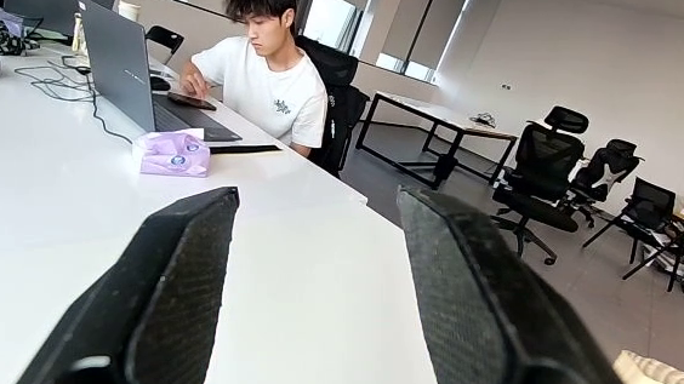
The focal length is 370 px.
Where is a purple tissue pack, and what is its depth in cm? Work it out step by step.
Pixel: (165, 153)
Edges: (170, 174), (172, 132)
Size in the image = √((172 − 170)² + (174 − 132)²) = 42 px
True size ≈ 7.6 cm
Distance = focal length × true size ÷ size in the image = 370 × 7.6 ÷ 42 = 67.0 cm
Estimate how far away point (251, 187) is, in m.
0.727
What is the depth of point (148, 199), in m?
0.574
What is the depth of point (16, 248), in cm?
40.6
